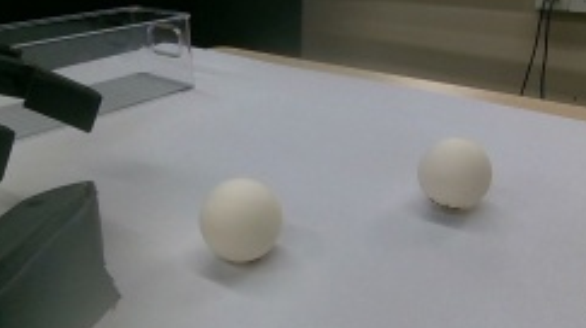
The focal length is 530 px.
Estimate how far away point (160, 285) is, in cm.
24.1
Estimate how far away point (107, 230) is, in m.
0.286
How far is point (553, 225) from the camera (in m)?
0.278
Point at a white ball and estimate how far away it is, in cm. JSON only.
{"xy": [242, 213], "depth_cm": 23.6}
